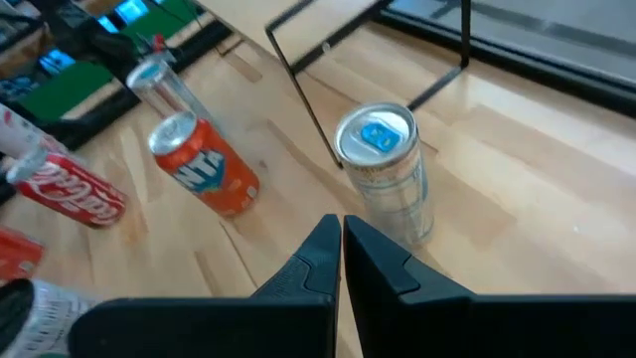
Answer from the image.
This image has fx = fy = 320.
Estimate how far from the lens the spot at pixel column 97, row 61 is.

569 mm

Give the range difference of the spot at pixel column 84, row 123 relative to the spot at pixel column 609, row 258.

382 mm

How much more distant from the viewpoint is the spot at pixel column 595, row 163 than the spot at pixel column 423, row 181?

50 mm

Is the spot at pixel column 141, row 261 out past 660 mm from the camera? Reply YES or NO.

NO

